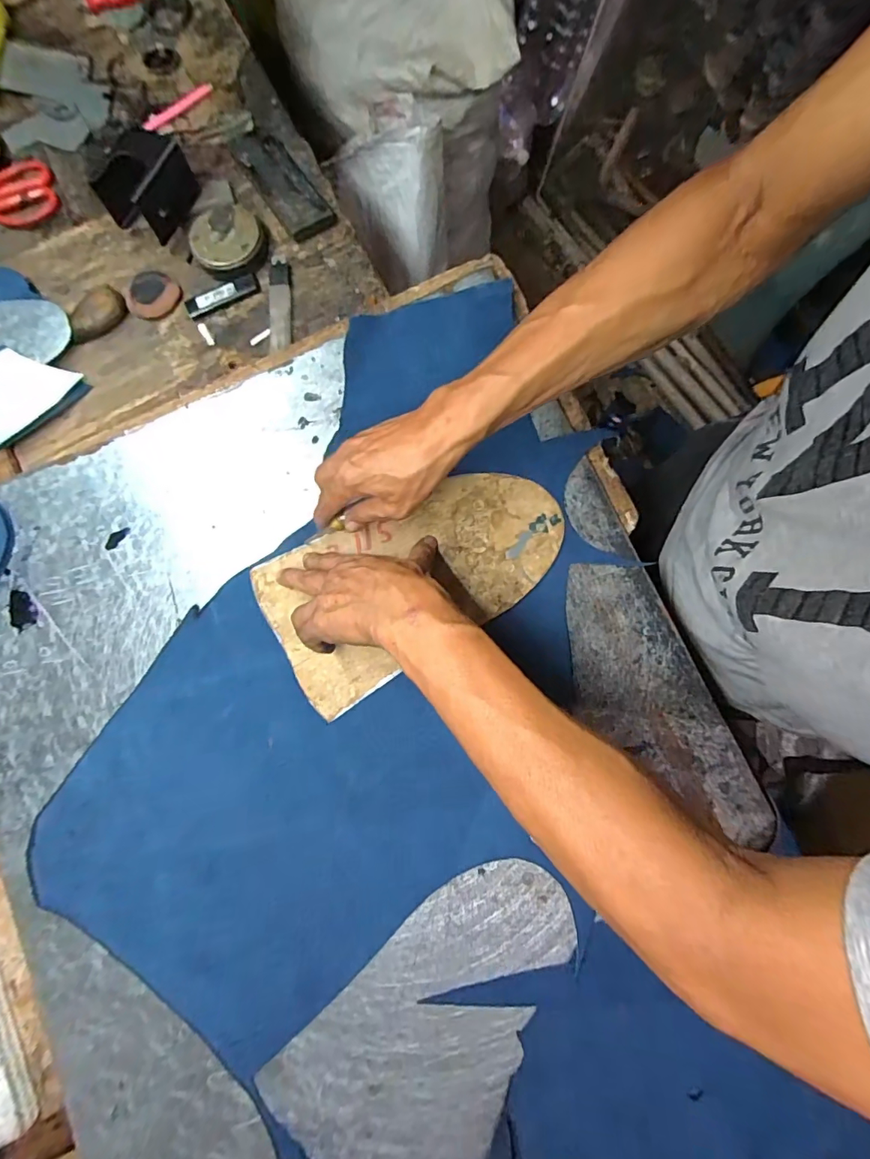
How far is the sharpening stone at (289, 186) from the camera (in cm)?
53.7
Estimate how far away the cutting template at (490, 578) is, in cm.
44.3
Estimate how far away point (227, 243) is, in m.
0.501
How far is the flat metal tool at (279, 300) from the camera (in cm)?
51.0
